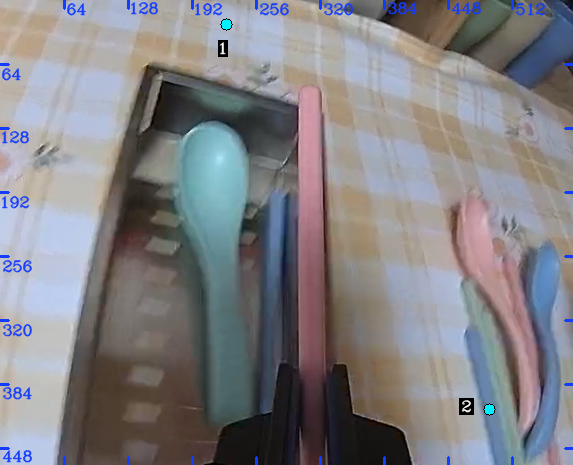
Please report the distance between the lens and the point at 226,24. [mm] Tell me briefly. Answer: 361 millimetres or so.
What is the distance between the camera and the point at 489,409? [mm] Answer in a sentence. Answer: It's 256 millimetres away.
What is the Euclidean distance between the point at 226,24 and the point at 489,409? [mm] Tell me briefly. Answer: Somewhere around 309 millimetres.
